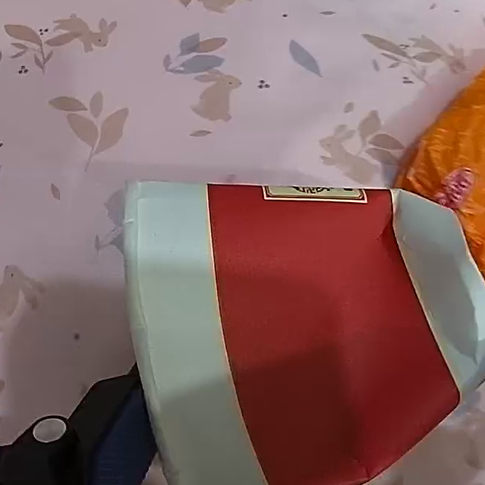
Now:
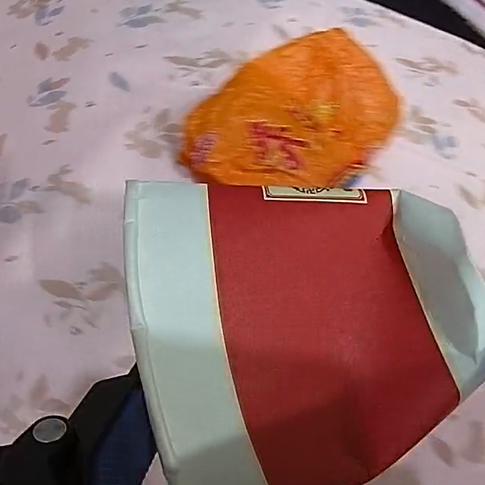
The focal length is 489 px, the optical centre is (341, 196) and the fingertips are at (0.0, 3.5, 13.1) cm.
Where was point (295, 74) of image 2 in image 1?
out of view
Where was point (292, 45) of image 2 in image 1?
out of view
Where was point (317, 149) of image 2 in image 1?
out of view
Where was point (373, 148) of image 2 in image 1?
out of view
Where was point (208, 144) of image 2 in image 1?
[462, 186]
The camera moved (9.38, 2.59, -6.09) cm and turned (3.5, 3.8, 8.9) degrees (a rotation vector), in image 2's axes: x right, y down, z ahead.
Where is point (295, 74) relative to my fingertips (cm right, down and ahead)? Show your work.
Match in image 1: out of view, so can't triangulate
Estimated depth ≈ 27.8 cm
Right of the camera ≈ -2.7 cm
Down from the camera ≈ -7.1 cm
From the fingertips = (right, down, depth) - fingertips = (-2.7, -7.1, 27.8) - (0.0, 3.5, 13.1) = (-2.7, -10.6, 14.7) cm
Between the fingers? no
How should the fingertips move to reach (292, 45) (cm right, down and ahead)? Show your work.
Match in image 1: out of view, so can't triangulate
Estimated depth ≈ 28.0 cm
Right of the camera ≈ -2.9 cm
Down from the camera ≈ -9.0 cm
From the fingertips = (right, down, depth) - fingertips = (-2.9, -9.0, 28.0) - (0.0, 3.5, 13.1) = (-2.9, -12.5, 14.9) cm
Between the fingers? no
